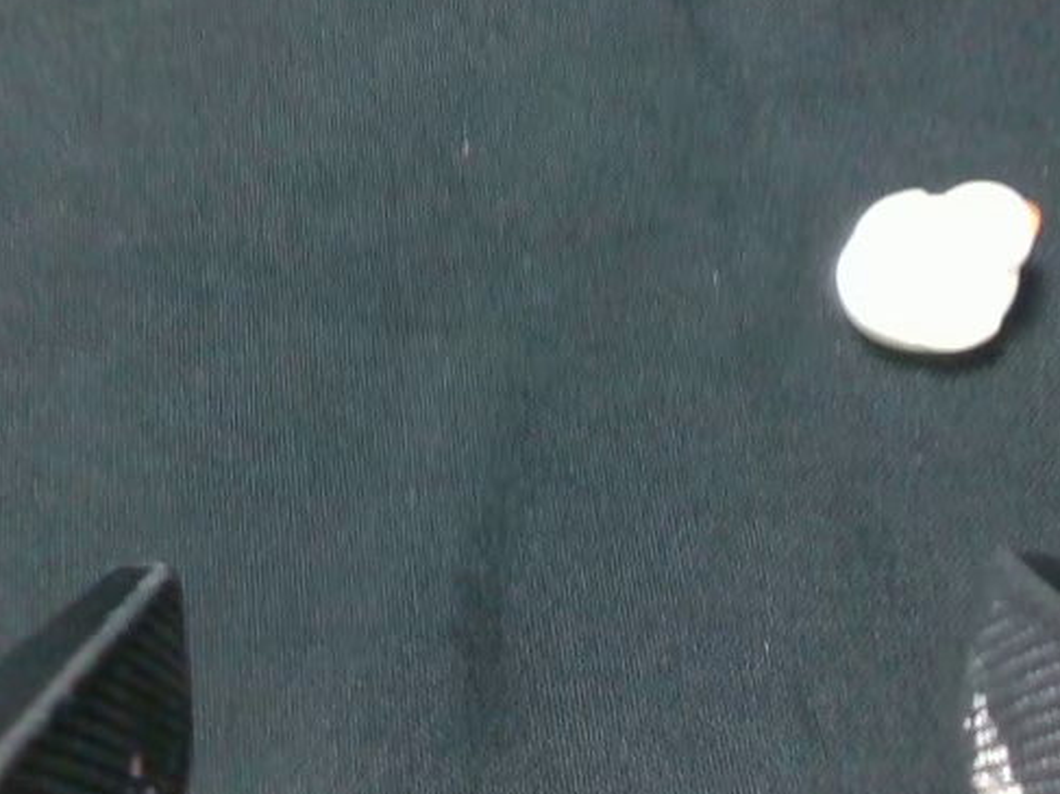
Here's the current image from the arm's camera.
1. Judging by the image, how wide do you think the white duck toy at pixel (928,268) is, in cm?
Approximately 4.4 cm
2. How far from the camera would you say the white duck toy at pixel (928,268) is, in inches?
Approximately 13.5 in
